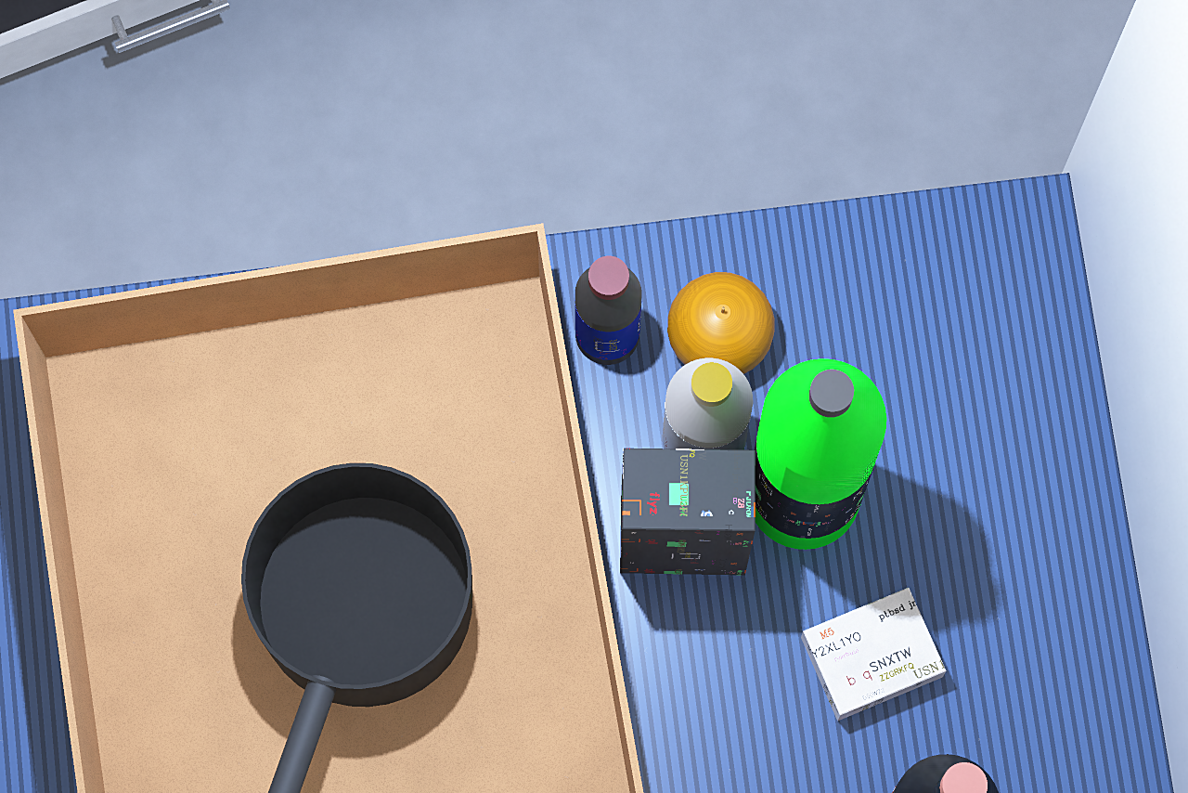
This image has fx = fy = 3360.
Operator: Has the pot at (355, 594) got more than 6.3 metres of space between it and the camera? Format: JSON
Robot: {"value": false}
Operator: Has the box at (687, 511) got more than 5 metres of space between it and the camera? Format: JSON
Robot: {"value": false}
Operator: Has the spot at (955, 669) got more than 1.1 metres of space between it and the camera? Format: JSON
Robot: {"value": true}
